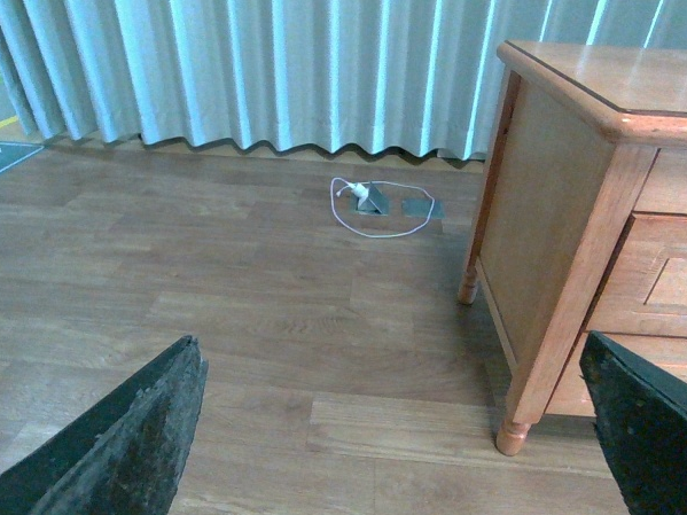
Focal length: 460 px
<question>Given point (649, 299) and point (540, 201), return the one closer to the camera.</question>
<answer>Point (649, 299) is nearer.</answer>
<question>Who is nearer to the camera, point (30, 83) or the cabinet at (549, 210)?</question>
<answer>The cabinet at (549, 210), by the look of it.</answer>
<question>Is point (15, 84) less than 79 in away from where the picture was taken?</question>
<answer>yes</answer>
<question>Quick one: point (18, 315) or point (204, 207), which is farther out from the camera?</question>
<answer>It would be point (204, 207).</answer>
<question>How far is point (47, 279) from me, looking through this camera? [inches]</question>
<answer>It's 39.6 in away.</answer>
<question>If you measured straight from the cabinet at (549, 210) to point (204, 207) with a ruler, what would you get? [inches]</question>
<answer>About 39.3 in apart.</answer>
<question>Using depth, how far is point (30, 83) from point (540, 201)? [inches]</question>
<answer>My estimate is 65.6 in.</answer>
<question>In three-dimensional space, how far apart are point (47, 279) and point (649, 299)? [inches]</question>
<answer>Roughly 43.9 in.</answer>
